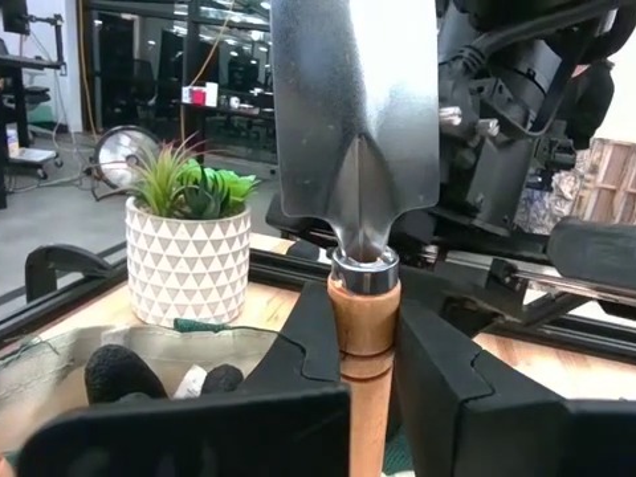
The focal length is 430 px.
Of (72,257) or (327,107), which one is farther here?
(72,257)

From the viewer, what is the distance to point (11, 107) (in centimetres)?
378.5

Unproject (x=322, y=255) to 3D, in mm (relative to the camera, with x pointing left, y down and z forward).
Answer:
(-8, 27, 690)

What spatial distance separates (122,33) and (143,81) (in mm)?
483

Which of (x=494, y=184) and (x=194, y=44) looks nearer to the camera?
(x=494, y=184)

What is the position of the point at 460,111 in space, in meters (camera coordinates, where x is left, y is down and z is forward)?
(-0.044, -0.039, 0.130)

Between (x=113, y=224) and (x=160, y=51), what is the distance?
207.1cm

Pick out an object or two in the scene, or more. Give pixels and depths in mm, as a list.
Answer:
- trowel [357, 146]: 87 mm

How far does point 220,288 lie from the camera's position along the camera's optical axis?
0.467 metres

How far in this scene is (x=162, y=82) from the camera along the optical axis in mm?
4331

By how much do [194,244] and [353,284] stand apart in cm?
36.9

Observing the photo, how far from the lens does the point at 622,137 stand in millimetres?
3522

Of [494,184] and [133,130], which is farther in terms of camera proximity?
[133,130]

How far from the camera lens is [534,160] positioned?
169 millimetres

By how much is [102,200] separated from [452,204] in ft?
12.797

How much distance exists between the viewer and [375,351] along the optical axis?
0.095 metres

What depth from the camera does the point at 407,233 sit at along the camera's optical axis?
0.525 feet

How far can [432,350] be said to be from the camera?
0.074 meters
